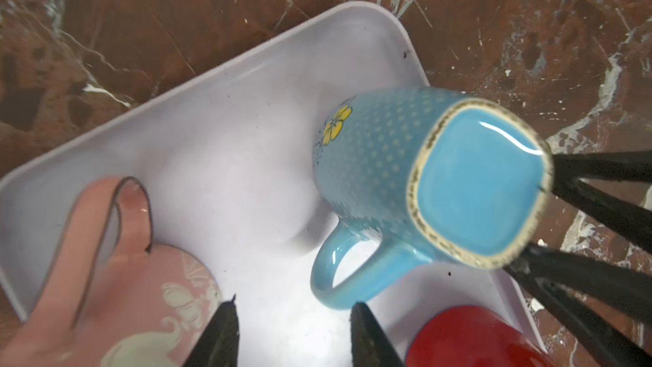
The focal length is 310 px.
Question: In which direction, left or right, would the pink ghost-patterned mug at (96, 325) travel across the frame if it were brought toward the middle?
Answer: right

Question: Numbering the items starting from the image's right edge, which gets number 1, the blue mug at (386, 155) or the pink ghost-patterned mug at (96, 325)?
Answer: the blue mug

